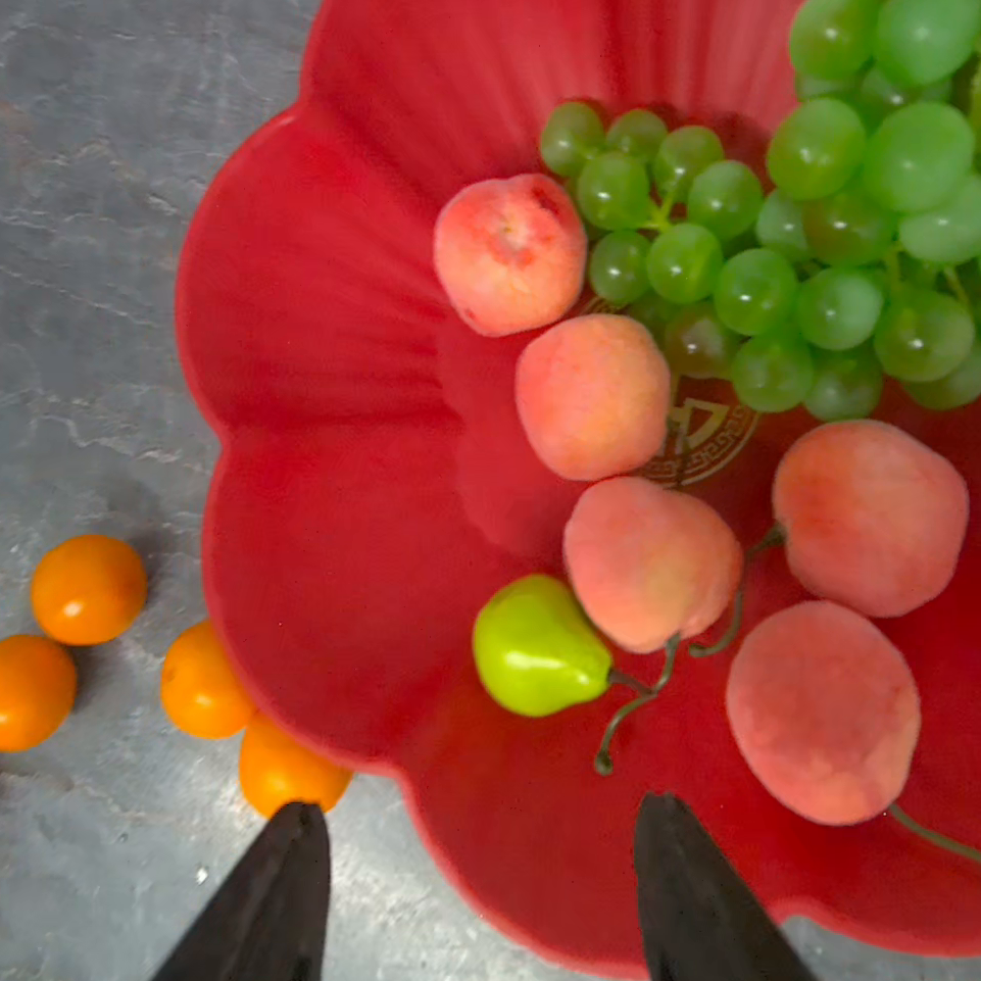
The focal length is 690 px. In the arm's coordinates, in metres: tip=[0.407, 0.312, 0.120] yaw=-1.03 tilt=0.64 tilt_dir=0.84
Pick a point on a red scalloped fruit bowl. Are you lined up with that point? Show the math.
Red scalloped fruit bowl: pixel (474, 26)
Where the gripper would land if lowered straight down: (548, 711)
Gap right in the picture ≈ -0.019 m
Gap up in the picture ≈ 0.174 m
Picture right, in the arm's axes = (cos(yaw), sin(yaw)) = (cos(-1.03), sin(-1.03)) = (0.515, -0.857)
Picture up, in the arm's axes = (-sin(yaw), cos(yaw)) = (0.857, 0.515)
Move = gap right × picture right + gap up × picture up = -0.019 × (0.515, -0.857) + 0.174 × (0.857, 0.515) = (0.139, 0.106) m
Target = tip + move = (0.407, 0.312) + (0.139, 0.106) = (0.546, 0.418) m
Length of the move = √(0.139² + 0.106²) = 0.175 m
Lined up (within 0.02 m)? 0.175 ≥ 0.02, so no
